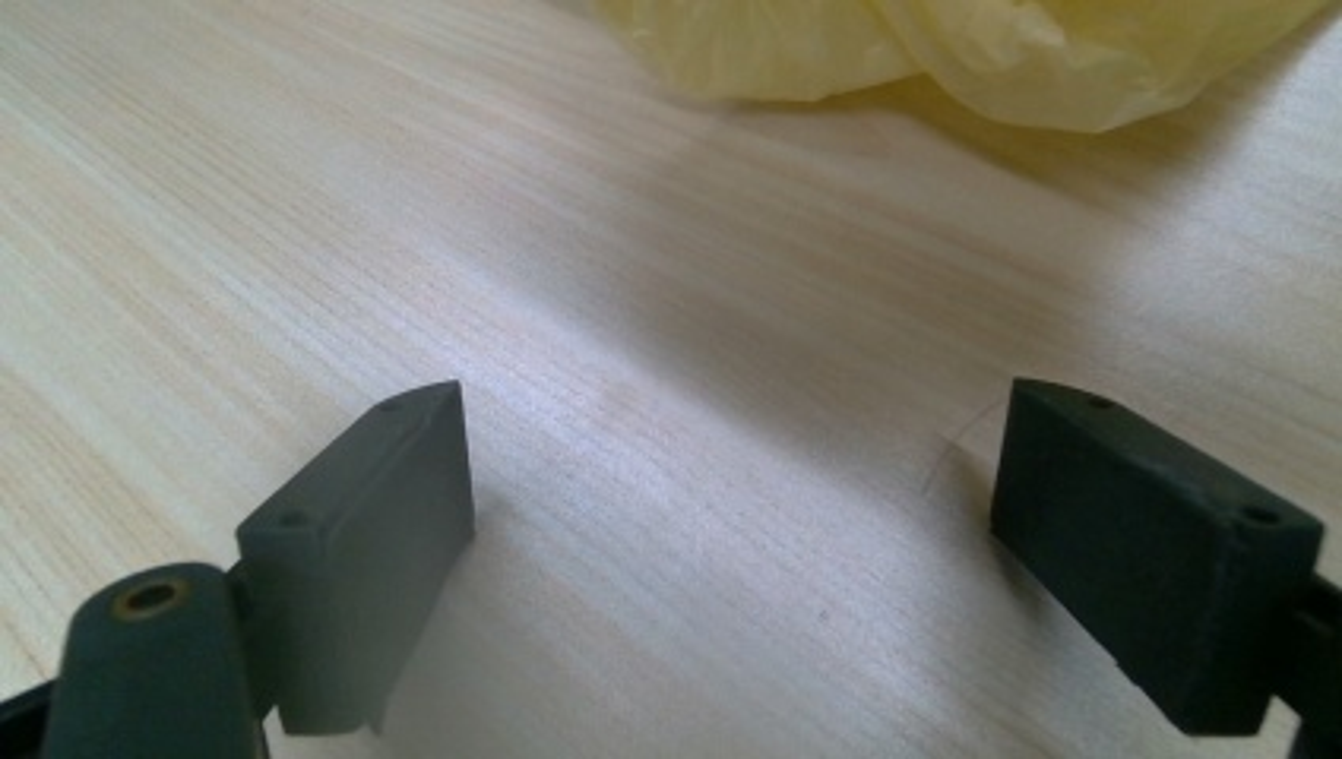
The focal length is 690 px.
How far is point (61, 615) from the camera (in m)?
0.10
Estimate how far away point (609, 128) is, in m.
0.14
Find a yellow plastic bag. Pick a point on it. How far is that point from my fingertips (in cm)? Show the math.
Where the fingertips would meet: pixel (724, 419), depth ~ 11.2 cm
Yellow plastic bag: pixel (1065, 64), depth ~ 12.5 cm
Forward = object depth - fingertip depth = 12.5 - 11.2 = 1.3 cm
Right of the fingertips ~ 6.4 cm
Down from the fingertips ~ -6.4 cm
Distance = sqrt(forward**2 + right**2 + down**2) = sqrt(1.3**2 + 6.4**2 + (-6.4)**2) = 9.1 cm
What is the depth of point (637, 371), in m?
0.12
